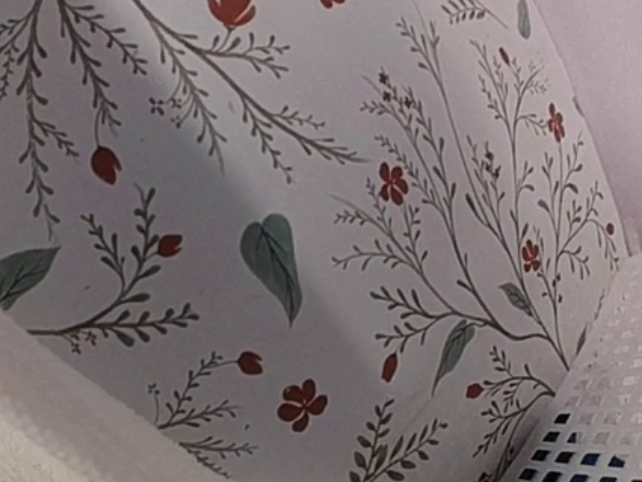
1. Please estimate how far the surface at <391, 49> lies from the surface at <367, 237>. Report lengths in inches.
2.9 in
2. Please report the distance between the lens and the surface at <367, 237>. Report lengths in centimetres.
17.2 cm
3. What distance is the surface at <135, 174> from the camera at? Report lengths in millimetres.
130 mm
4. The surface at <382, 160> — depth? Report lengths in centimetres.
17.8 cm
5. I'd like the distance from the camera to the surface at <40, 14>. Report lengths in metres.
0.116 m
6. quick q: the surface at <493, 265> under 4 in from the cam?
nope
